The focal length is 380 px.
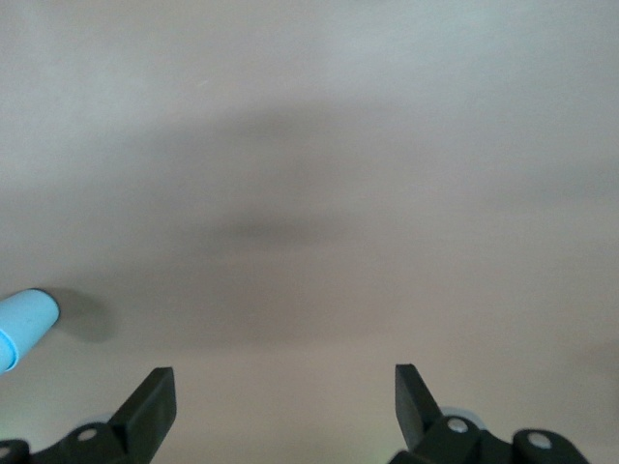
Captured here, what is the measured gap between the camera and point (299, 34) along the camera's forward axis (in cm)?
35.0

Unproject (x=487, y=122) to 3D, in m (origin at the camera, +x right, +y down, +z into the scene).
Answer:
(0.171, -0.108, 0.362)

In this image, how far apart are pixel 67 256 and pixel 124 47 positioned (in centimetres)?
26.5

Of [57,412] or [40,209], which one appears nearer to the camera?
[40,209]

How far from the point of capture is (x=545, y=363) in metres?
0.460

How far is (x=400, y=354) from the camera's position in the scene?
476mm

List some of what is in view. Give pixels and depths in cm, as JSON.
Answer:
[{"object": "blue cup", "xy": [23, 329], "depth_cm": 43.7}]

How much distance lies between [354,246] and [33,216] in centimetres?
39.0

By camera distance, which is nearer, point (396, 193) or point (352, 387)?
point (396, 193)

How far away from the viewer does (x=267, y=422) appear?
1.794 ft

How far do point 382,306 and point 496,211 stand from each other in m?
0.168

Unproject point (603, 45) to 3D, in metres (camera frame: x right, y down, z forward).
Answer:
(0.258, -0.166, 0.329)

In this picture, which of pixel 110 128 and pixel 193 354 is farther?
pixel 193 354

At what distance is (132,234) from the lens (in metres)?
0.448

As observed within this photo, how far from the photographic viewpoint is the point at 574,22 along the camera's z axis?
1.064 ft

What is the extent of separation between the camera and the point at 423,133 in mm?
372

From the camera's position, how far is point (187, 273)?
462 millimetres

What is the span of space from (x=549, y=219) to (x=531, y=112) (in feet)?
0.379
